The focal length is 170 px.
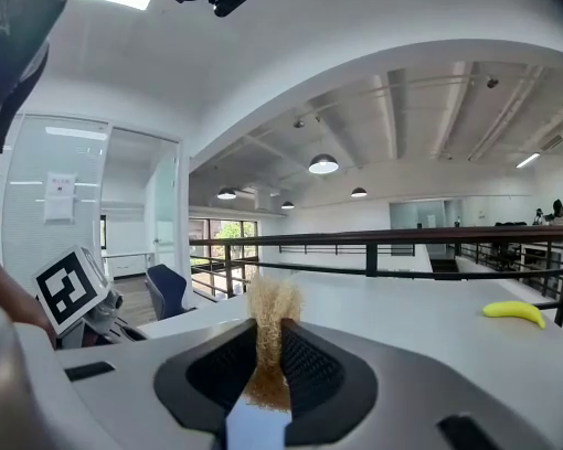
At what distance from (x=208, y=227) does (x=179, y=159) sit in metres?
4.123

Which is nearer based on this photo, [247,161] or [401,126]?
[401,126]

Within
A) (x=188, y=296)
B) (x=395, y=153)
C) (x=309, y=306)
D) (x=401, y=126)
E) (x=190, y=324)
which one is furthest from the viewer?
(x=395, y=153)

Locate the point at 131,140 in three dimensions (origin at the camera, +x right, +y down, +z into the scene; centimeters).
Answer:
(-198.7, -119.3, 165.4)

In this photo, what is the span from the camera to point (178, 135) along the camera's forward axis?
1.985m

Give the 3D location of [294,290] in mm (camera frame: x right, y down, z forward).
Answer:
(9, 46, 112)

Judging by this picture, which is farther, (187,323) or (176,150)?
(176,150)

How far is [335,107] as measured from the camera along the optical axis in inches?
127.07

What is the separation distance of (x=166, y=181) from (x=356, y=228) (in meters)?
5.996

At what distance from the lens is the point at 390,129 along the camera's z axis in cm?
375.2

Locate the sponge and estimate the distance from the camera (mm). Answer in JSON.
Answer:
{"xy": [273, 324], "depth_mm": 100}

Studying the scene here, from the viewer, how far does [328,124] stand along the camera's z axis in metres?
3.795

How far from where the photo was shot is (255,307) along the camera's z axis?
0.351 ft

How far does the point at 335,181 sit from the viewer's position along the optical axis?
637.5 centimetres

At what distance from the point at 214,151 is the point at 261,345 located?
7.911 ft

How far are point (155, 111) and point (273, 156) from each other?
363.2cm

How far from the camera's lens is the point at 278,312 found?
0.104 metres

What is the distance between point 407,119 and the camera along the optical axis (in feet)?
10.986
